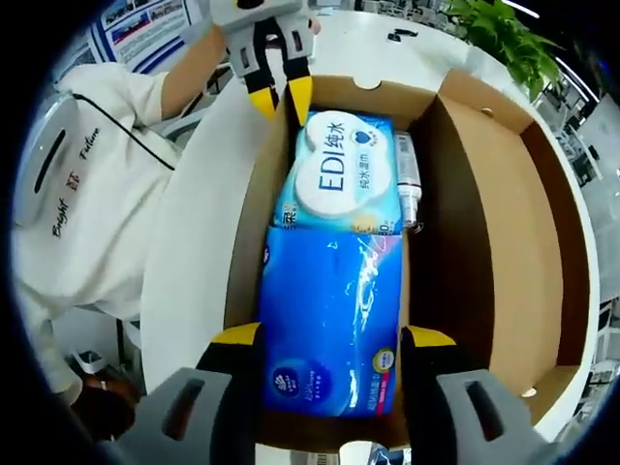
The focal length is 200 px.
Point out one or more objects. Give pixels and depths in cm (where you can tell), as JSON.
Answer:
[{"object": "green plant", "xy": [493, 25]}, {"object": "blue soft tissue pack", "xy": [330, 310], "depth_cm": 11.9}, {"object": "open cardboard shoe box", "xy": [247, 232], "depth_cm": 11.7}, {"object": "white-and-blue EDI wipes pack", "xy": [344, 174], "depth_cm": 14.6}, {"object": "small white bottle", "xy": [406, 179], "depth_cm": 18.3}, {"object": "white shirt", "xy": [87, 184]}]

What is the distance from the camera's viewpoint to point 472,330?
0.331 feet

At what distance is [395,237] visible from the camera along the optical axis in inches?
5.47

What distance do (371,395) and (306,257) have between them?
0.10m

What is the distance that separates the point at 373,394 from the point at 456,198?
0.16 m

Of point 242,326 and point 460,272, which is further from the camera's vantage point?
point 460,272

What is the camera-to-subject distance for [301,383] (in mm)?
102

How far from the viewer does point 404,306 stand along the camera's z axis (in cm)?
17.6

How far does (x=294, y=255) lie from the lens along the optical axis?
0.433 ft

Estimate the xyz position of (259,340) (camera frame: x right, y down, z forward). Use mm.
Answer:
(-36, 55, 94)

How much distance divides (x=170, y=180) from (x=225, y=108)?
15.9cm

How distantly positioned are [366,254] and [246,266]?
0.252 ft

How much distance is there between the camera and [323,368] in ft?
0.35

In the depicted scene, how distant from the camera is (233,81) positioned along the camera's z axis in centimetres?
30.5

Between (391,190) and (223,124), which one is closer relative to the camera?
(391,190)

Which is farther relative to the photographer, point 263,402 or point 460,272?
point 460,272

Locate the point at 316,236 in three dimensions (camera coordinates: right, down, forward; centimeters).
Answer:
(-0.7, 0.0, 13.6)

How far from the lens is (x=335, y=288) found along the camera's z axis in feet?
0.41
